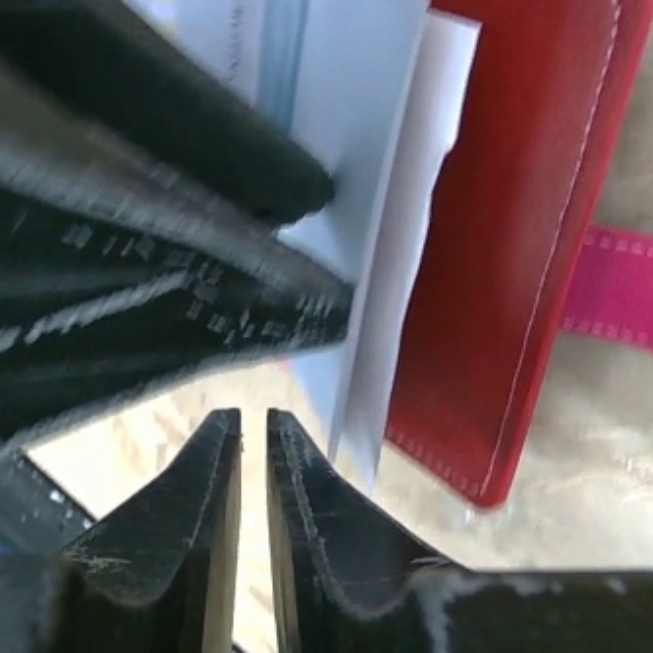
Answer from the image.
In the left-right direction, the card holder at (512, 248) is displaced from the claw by 5 centimeters to the right.
